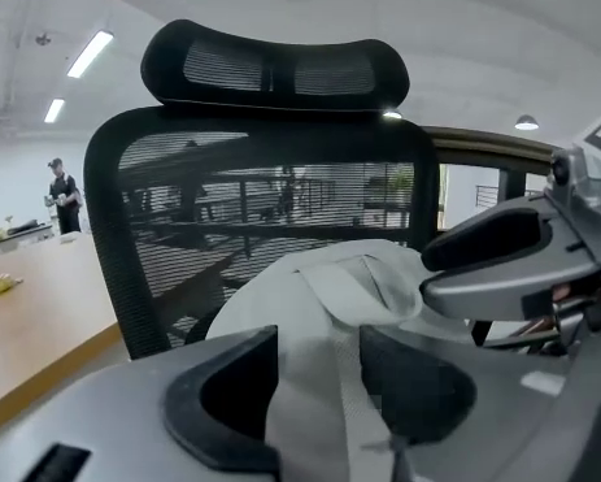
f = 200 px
Q: distance between pixel [286, 130] and pixel [488, 303], in centimeters? Answer in a sentence.
I'd say 27.3 cm.
Q: distance between pixel [382, 199] and pixel [291, 82], in centimeters? Answer in a sentence.
I'd say 22.7 cm.
Q: distance between pixel [169, 341] and pixel [484, 268], in centimeters? Answer in a sentence.
I'd say 31.8 cm.
Next: pixel [488, 303] or pixel [169, 341], which is closer to the camera? Answer in a sentence.
It looks like pixel [488, 303] is nearer.
Check the photo: how much farther is pixel [382, 199] than pixel [286, 130], in centimeters? Tell me briefly.
5.1 cm, approximately.
